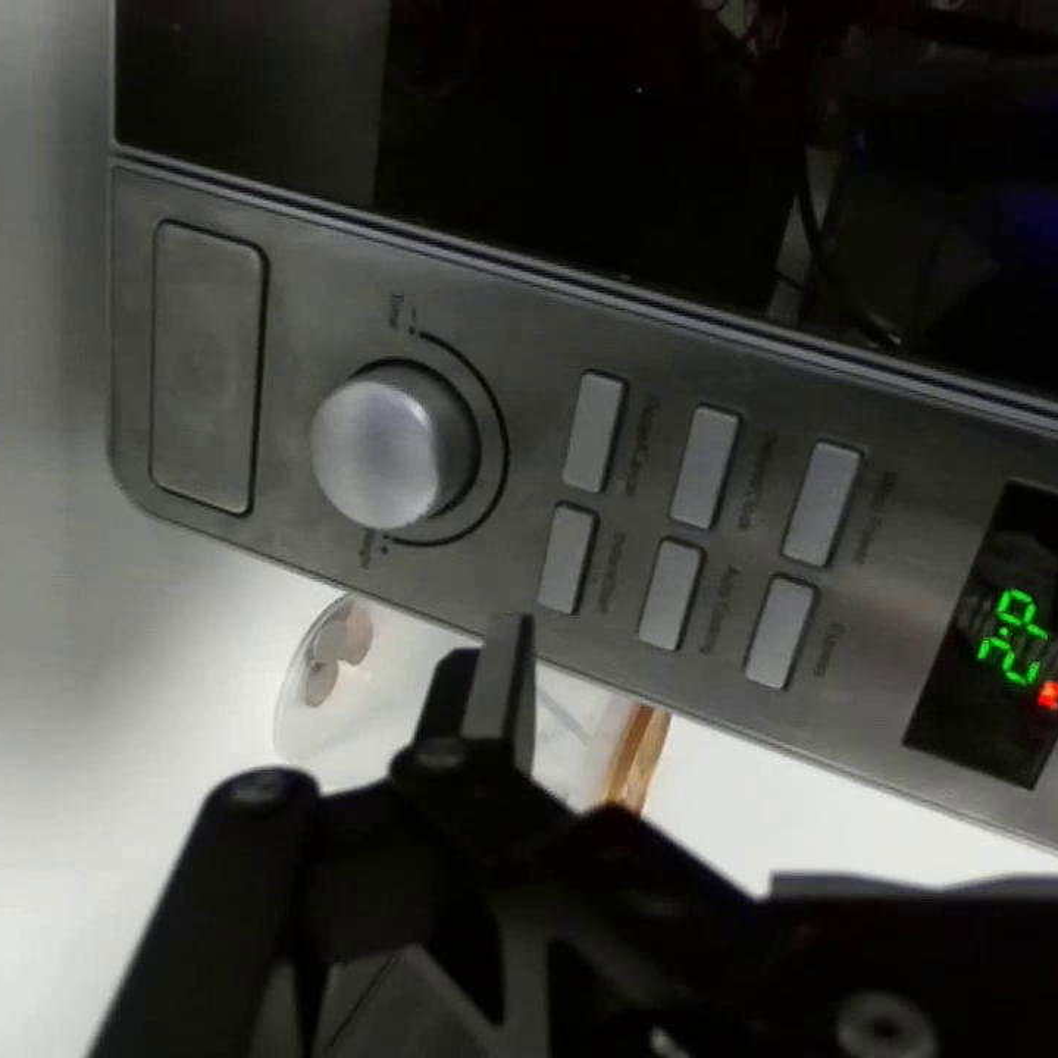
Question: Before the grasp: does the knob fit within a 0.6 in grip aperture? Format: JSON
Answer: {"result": false}

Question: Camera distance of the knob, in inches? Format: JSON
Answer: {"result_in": 8.3}

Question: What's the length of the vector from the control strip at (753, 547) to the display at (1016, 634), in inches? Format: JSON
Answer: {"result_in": 1.9}

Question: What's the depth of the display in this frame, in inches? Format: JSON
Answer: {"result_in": 7.6}

